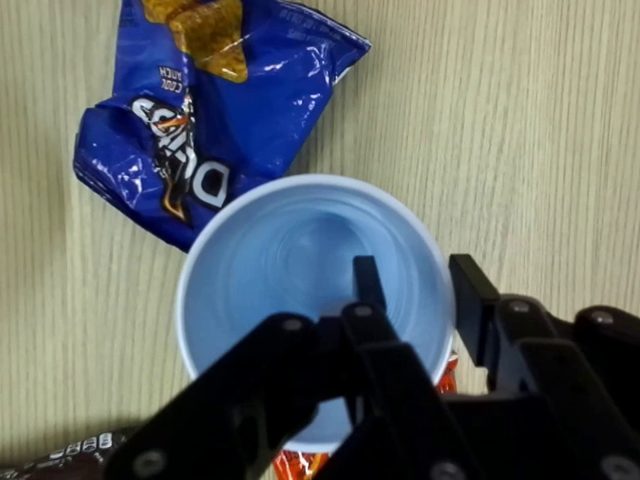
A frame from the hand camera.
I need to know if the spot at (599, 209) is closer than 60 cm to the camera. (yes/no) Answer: Yes
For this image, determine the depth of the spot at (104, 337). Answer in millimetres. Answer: Approximately 286 mm
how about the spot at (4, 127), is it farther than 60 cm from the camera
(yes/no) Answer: No
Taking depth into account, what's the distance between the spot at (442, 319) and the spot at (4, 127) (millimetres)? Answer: Approximately 260 mm
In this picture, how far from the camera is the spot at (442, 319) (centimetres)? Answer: Approximately 15.6 cm
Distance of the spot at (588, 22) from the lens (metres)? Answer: Approximately 0.266 m
